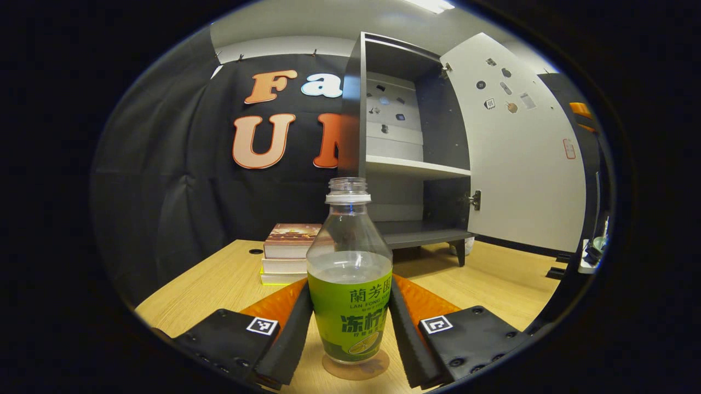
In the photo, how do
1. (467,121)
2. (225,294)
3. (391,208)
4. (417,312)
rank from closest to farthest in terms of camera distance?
(417,312), (225,294), (467,121), (391,208)

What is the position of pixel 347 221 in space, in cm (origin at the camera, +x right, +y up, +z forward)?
(-0.2, -1.8, 11.5)

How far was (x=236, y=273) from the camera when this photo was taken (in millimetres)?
362

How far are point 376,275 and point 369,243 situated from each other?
24mm

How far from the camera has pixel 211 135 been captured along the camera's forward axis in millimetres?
614

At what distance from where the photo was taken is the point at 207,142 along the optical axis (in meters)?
0.61

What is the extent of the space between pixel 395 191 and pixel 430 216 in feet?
0.58

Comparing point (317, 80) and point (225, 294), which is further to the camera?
point (317, 80)

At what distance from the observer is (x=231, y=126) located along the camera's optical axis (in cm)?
64.1

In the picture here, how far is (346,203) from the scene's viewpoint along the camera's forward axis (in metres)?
0.12

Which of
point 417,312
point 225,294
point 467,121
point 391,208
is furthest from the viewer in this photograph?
point 391,208

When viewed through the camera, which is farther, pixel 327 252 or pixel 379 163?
pixel 379 163

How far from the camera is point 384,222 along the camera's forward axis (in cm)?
60.1

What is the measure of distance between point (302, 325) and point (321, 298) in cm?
2.7

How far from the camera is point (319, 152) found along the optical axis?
0.73m

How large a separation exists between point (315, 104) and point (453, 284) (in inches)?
37.99

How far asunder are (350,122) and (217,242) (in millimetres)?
886

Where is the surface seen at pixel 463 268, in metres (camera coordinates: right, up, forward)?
(0.355, -0.252, 0.422)

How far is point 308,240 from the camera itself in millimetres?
433

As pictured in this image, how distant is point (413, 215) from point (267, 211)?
24.79 inches

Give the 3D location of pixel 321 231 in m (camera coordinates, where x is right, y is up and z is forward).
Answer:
(-0.020, -0.027, 0.121)

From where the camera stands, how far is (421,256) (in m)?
0.56

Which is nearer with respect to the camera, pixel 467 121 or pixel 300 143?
pixel 467 121
